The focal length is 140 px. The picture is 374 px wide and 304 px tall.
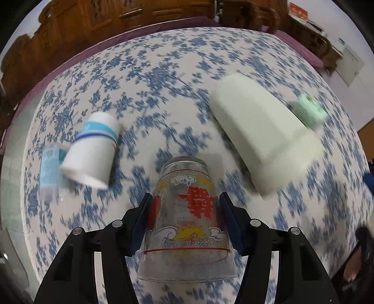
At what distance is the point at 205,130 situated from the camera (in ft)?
0.642

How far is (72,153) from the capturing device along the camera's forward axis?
0.395ft

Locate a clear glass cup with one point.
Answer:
(187, 220)

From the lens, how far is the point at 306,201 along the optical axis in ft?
0.504

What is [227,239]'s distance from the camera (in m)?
0.084

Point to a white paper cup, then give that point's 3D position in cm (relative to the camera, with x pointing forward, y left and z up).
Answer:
(93,149), at (13.4, 10.3, 1.0)

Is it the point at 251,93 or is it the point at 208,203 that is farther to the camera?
the point at 251,93

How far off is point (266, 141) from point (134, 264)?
0.201 meters

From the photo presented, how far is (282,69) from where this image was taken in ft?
0.850

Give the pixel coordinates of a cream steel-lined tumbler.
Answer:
(264, 140)

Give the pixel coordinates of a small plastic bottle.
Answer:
(49, 163)

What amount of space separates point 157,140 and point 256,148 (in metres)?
0.128

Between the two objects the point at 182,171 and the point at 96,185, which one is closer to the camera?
the point at 182,171

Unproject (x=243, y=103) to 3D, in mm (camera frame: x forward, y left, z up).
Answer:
(130, -57, 56)

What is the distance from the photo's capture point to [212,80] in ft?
0.766

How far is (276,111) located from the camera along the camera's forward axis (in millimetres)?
112

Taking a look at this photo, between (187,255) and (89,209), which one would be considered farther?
(89,209)

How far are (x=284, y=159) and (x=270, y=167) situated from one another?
0.049 ft

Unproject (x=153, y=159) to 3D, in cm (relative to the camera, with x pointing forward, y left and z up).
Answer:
(18.3, 4.3, 0.0)

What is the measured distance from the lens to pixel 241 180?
0.170m

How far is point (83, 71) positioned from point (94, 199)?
0.383 m

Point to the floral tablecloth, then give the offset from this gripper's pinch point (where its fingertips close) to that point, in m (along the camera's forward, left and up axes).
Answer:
(152,77), offset (0.111, 0.067, 0.193)
